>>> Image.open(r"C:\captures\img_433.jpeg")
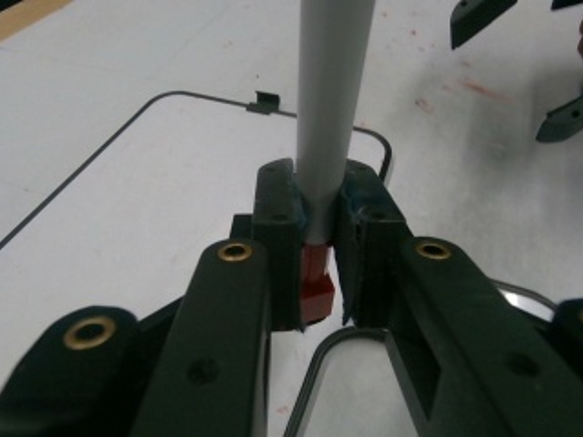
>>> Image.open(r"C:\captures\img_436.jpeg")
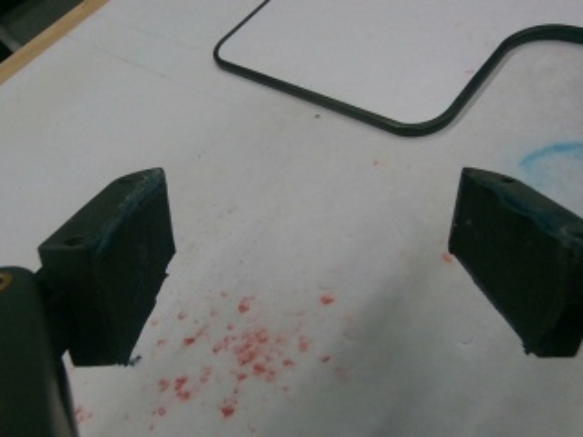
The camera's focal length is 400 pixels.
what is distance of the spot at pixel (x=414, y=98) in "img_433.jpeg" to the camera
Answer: About 10.4 inches
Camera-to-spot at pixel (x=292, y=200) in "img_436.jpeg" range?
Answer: About 6.9 inches
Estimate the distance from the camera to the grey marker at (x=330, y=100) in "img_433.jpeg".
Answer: About 3.1 inches
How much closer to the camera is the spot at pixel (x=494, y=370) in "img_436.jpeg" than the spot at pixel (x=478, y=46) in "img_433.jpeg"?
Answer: 7.5 inches
